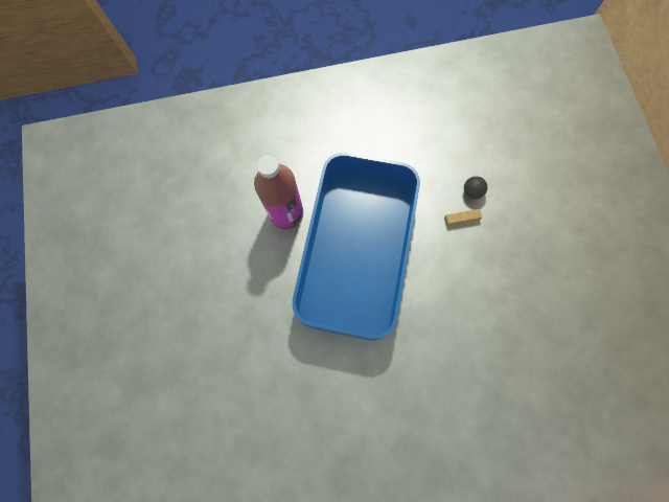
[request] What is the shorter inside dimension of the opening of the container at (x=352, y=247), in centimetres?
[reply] About 16 centimeters.
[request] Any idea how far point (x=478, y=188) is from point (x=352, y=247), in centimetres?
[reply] About 25 centimeters.
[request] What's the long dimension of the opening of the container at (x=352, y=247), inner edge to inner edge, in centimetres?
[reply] About 30 centimeters.
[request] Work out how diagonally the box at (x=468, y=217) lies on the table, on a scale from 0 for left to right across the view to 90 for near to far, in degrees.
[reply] About 10 deg.
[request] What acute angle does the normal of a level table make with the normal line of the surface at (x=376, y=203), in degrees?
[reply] About 0 deg.
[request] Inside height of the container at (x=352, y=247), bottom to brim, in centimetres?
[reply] About 7 centimeters.
